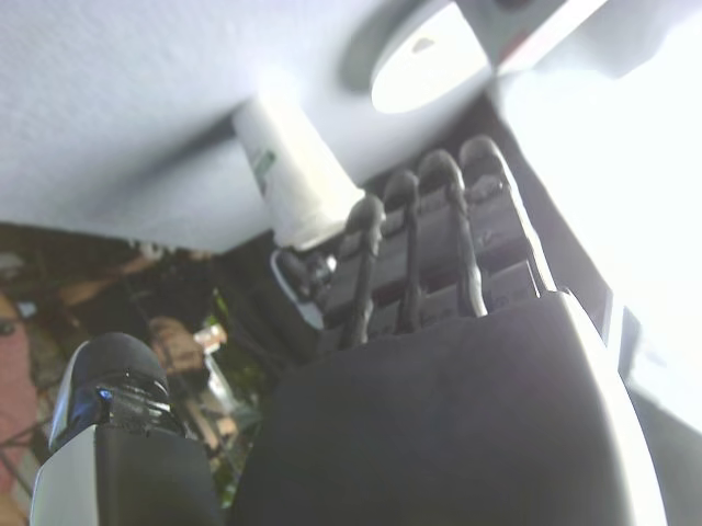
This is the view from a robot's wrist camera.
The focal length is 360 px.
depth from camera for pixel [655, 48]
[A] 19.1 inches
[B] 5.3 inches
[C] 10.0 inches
[A]
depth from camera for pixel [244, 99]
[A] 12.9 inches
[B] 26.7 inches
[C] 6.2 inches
[A]
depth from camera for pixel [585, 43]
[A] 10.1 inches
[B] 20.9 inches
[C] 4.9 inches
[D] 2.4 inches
[B]
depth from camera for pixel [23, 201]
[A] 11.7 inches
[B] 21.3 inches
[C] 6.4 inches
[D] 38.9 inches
[A]
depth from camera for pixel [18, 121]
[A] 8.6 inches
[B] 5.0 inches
[A]
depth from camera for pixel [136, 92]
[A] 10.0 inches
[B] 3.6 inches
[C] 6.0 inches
[A]
